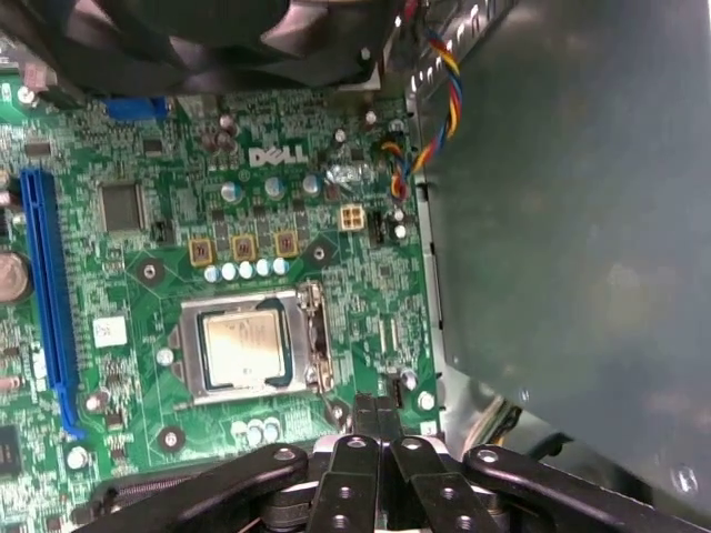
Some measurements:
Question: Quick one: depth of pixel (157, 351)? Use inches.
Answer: 7.7 inches

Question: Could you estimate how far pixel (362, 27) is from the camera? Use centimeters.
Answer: 12.6 centimeters

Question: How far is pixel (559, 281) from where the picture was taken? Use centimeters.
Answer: 12.3 centimeters

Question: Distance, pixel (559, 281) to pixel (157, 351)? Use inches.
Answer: 6.5 inches

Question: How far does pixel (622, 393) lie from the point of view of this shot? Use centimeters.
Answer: 10.3 centimeters

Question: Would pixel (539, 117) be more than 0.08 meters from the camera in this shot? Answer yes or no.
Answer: yes

